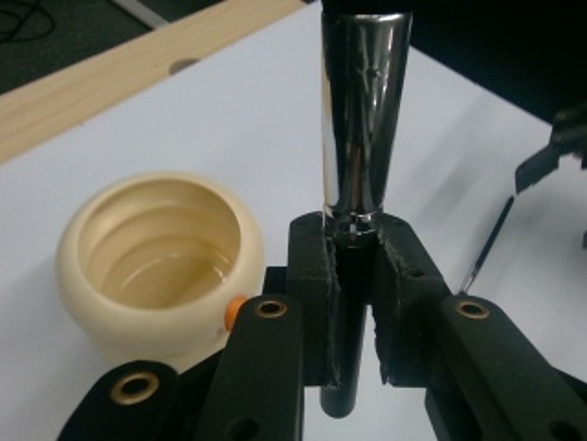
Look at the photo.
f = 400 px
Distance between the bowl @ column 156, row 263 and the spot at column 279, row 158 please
Somewhere around 157 millimetres.
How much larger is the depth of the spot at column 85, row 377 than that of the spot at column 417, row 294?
The spot at column 85, row 377 is 175 millimetres farther back.
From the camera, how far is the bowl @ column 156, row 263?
286 millimetres or so.
